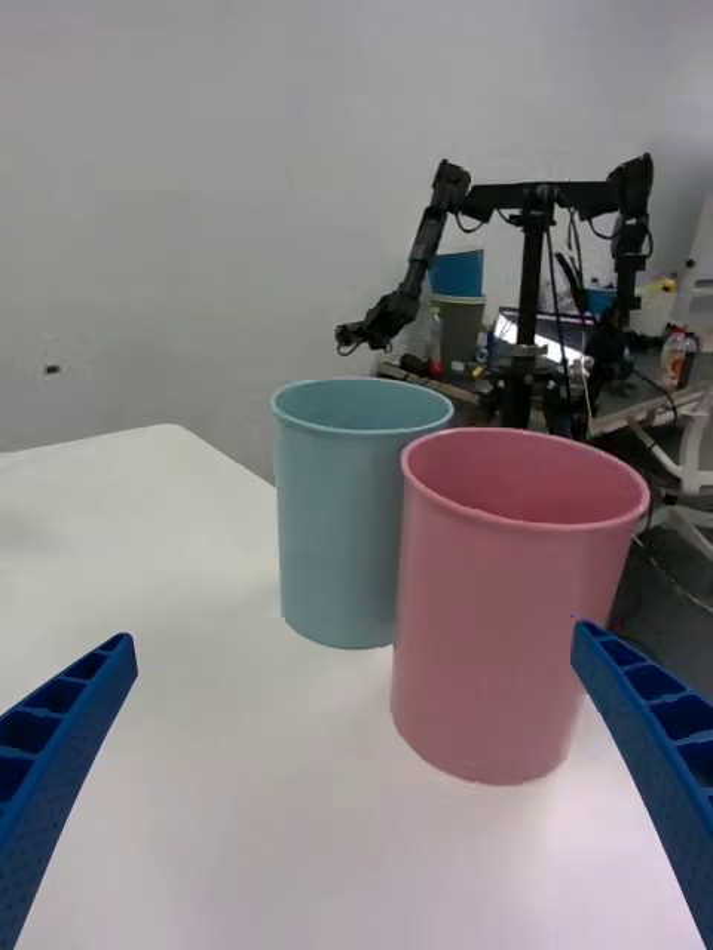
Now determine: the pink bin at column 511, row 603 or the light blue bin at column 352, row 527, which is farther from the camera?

the light blue bin

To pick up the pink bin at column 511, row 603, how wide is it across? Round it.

14 centimetres

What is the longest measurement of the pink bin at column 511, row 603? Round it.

26 centimetres

